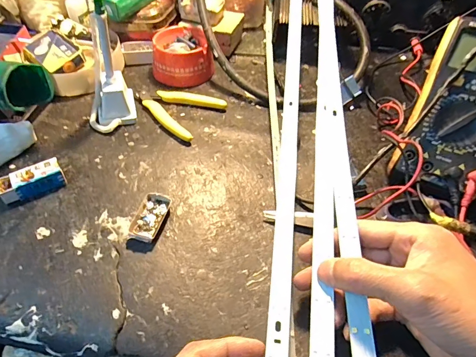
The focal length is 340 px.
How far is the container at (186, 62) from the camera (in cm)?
47.3
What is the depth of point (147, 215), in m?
0.315
